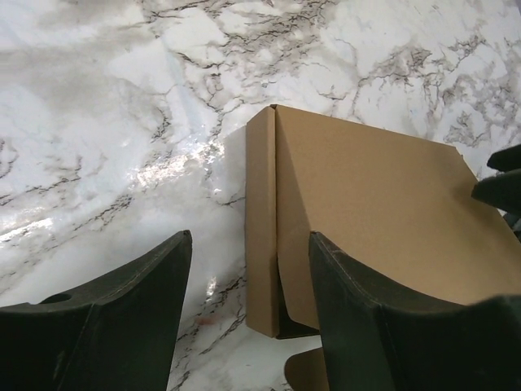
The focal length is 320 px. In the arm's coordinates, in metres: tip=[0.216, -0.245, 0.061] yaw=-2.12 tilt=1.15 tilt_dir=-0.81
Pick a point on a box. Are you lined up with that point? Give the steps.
Box: pixel (386, 193)
Spot straight below the gripper: (211, 246)
Gap right in the image ≈ 0.091 m
Gap up in the image ≈ 0.031 m
Image right, in the arm's axes = (cos(yaw), sin(yaw)) = (cos(-2.12), sin(-2.12)) = (-0.522, -0.853)
Image up, in the arm's axes = (-sin(yaw), cos(yaw)) = (0.853, -0.522)
Move = gap right · image right + gap up · image up = 0.091 · (-0.522, -0.853) + 0.031 · (0.853, -0.522) = (-0.021, -0.094) m
Goal = tip + move = (0.216, -0.245) + (-0.021, -0.094) = (0.195, -0.339) m
Length of the move = √((-0.021)² + (-0.094)²) = 0.096 m
Lined up (within 0.02 m)? 0.096 ≥ 0.02, so no
